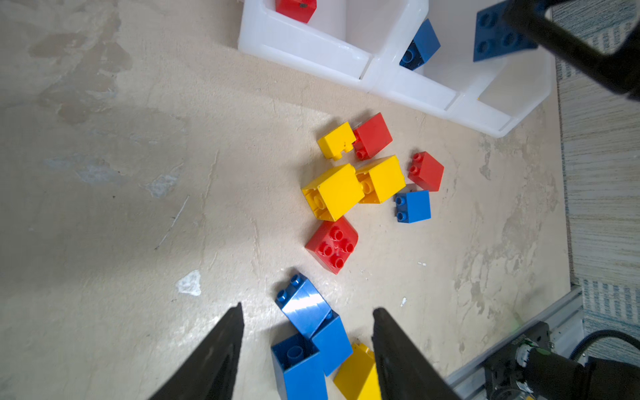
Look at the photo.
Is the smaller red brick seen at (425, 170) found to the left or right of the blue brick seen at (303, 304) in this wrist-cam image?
right
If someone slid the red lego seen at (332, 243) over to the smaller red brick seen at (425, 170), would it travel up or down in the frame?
up
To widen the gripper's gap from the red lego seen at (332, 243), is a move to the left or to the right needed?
left
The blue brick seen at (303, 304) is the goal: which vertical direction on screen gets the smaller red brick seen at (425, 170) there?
down
